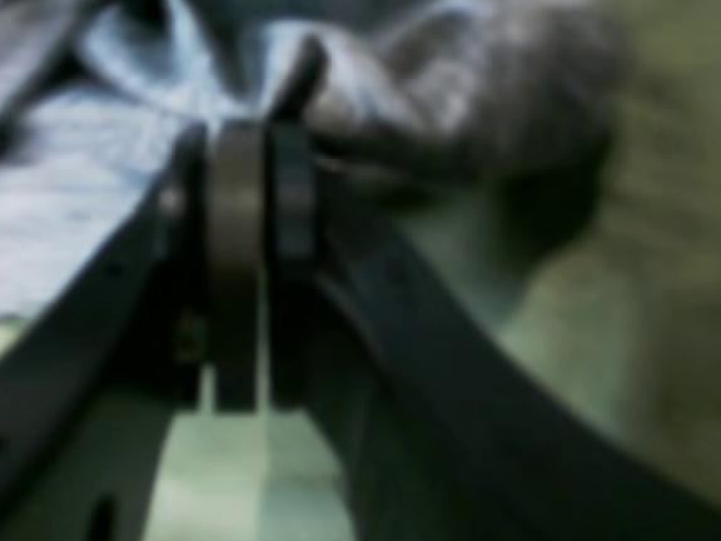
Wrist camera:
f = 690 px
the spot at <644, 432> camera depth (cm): 13.2
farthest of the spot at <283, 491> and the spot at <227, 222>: spot at <283, 491>
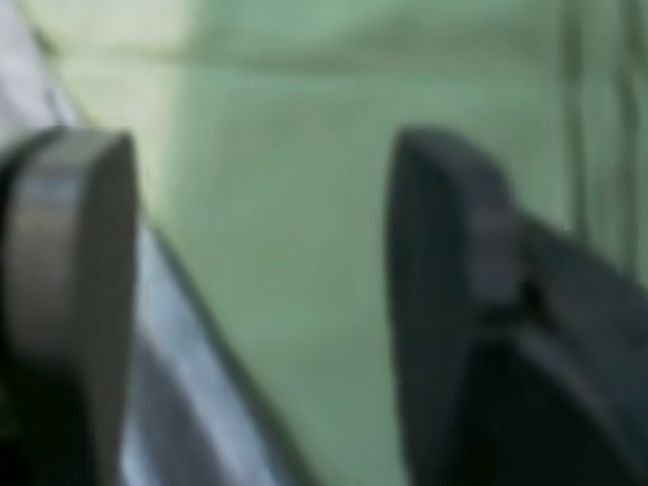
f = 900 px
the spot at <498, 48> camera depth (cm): 31.7
